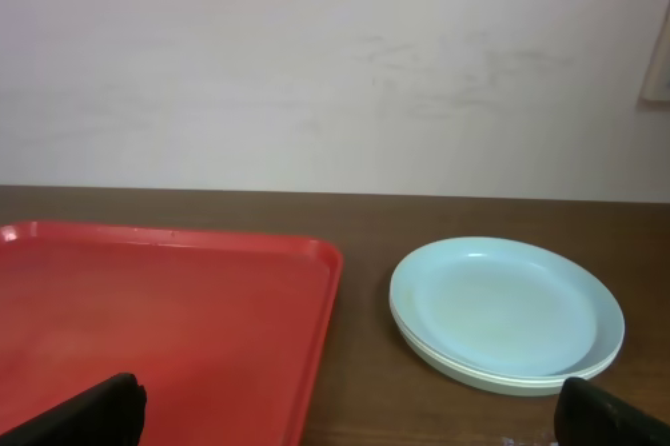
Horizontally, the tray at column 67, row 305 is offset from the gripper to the left.
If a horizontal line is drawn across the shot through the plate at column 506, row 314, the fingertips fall below it.
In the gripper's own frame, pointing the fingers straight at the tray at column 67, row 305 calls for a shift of 10in left and 6in down.
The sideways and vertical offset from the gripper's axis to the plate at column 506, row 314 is 5in right and 6in down.
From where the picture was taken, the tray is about 16in away.
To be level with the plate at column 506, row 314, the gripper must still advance 10in.
